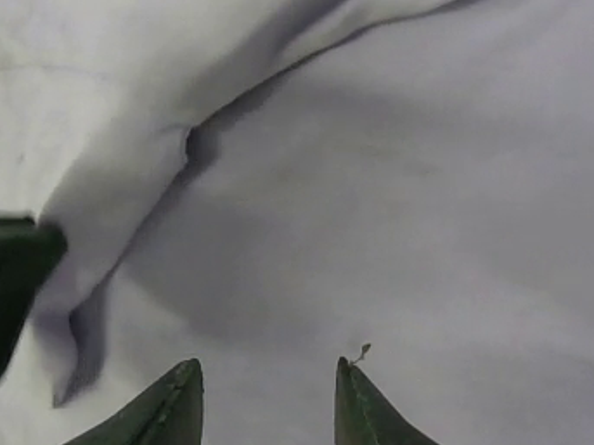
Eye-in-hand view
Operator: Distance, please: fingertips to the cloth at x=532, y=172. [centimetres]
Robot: Estimated at 8.4 centimeters.
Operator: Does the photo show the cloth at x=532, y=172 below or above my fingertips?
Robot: The cloth at x=532, y=172 appears above the fingertips in the photo.
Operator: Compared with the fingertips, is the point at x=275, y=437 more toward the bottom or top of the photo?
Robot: The point at x=275, y=437 is nearer the bottom of the photo than the fingertips.
